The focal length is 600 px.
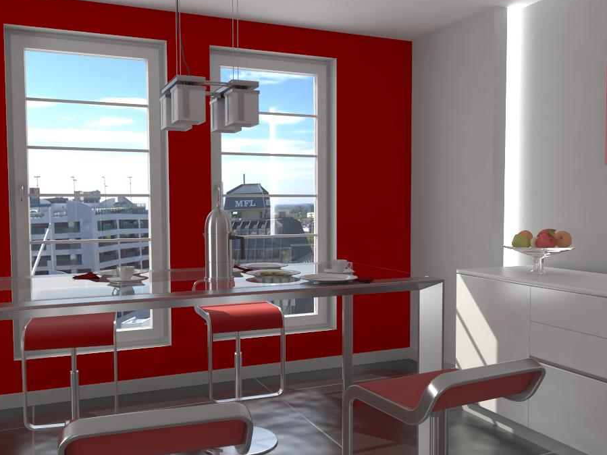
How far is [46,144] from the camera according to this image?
391 cm

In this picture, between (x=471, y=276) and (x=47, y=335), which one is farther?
(x=471, y=276)

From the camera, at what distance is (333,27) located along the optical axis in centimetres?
450

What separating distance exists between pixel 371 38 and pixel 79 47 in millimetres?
2185

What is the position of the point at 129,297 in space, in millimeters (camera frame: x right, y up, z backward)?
(-531, -214, -1822)

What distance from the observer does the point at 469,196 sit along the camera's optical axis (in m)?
4.29

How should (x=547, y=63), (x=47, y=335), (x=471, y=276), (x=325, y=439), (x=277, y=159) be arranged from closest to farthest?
(x=47, y=335)
(x=325, y=439)
(x=471, y=276)
(x=547, y=63)
(x=277, y=159)

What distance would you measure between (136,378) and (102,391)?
0.77 ft

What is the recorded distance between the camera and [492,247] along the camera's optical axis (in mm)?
4101

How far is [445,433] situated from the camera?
2017 millimetres

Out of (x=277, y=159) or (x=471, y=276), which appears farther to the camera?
(x=277, y=159)

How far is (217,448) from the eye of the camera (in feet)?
4.93

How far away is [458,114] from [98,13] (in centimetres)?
257

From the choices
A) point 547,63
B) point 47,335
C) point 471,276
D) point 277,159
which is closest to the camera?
point 47,335

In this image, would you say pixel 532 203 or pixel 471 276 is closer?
pixel 471 276

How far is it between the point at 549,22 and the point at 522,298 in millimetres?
1865

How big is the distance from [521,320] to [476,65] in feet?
6.25

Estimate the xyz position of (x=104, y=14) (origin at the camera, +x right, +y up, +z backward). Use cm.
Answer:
(-130, 139, -392)

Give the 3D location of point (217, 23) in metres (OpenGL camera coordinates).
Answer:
(-0.60, 1.43, -4.23)

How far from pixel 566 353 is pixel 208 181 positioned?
253 cm

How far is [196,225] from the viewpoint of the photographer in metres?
4.21

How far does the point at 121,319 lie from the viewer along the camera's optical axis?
4146 millimetres

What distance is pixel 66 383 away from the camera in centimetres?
389
